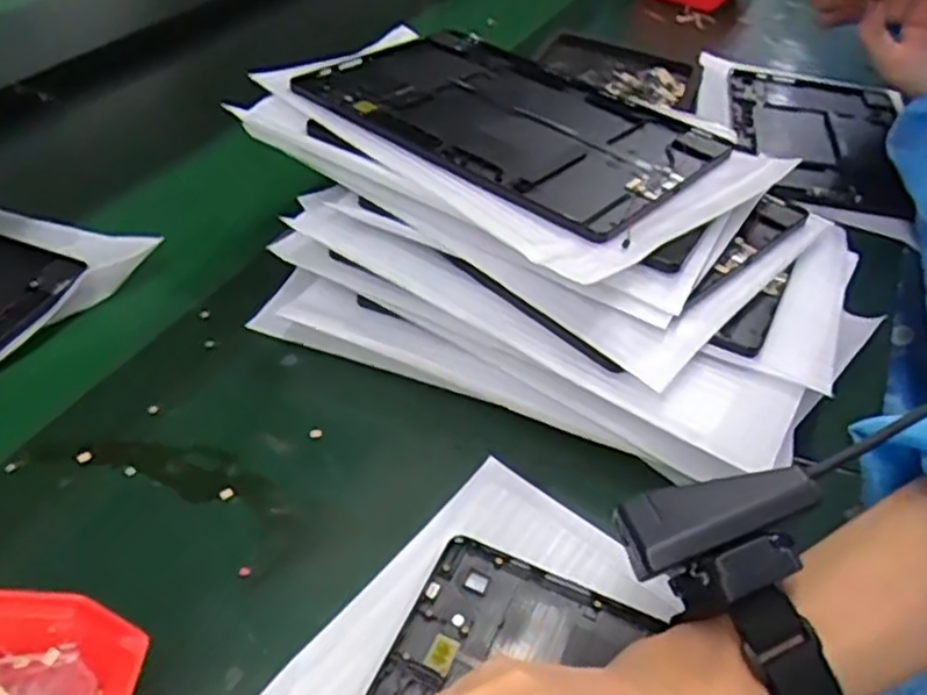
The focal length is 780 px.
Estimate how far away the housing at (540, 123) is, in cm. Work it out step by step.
Endpoints: (293, 81), (731, 148)
Physical size ≈ 27.7 cm
Size in pixels = sqrt((731 - 293)^2 + (148 - 81)^2) = 443 px
Distance from the camera = focal length * physical size / size in pixels = 780 * 27.7 / 443 = 48.8 cm
